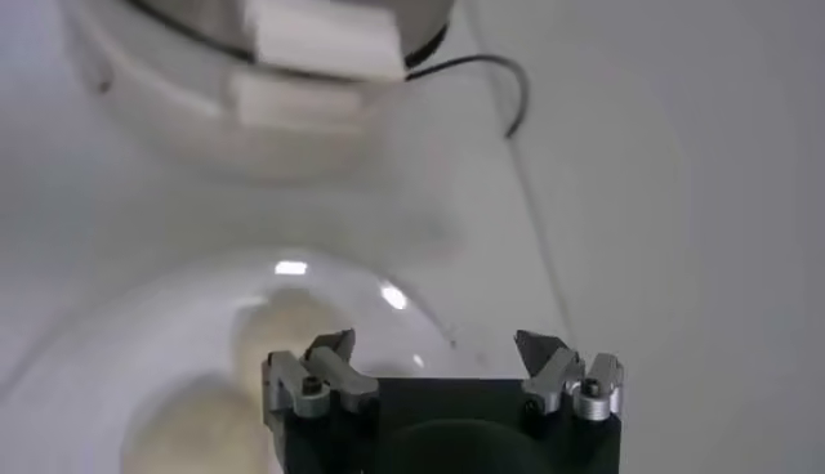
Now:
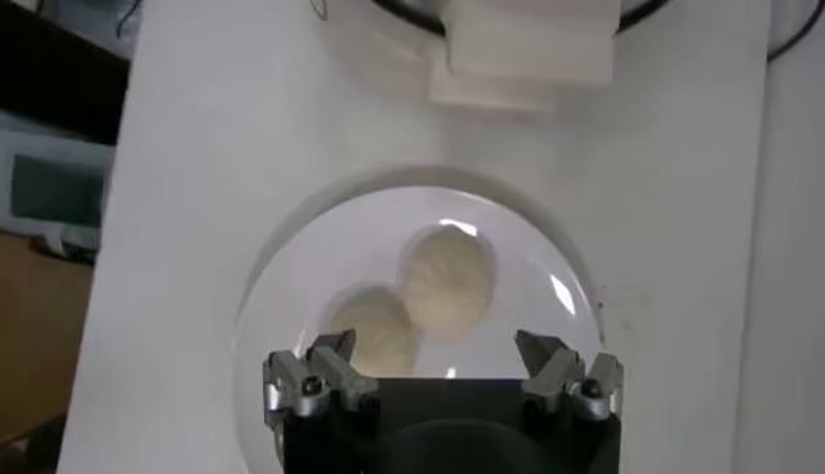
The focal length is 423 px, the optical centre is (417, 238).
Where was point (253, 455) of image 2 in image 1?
out of view
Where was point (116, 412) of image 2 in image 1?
out of view
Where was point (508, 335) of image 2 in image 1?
hidden
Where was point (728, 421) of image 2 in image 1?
hidden
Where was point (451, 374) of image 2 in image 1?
hidden
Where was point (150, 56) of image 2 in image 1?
out of view
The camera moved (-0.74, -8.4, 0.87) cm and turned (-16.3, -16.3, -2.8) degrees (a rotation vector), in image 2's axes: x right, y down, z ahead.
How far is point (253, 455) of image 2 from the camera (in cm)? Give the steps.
Match in image 1: out of view, so can't triangulate
Depth ≈ 33.2 cm
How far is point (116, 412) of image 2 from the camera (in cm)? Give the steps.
Match in image 1: out of view, so can't triangulate
Depth ≈ 32.7 cm
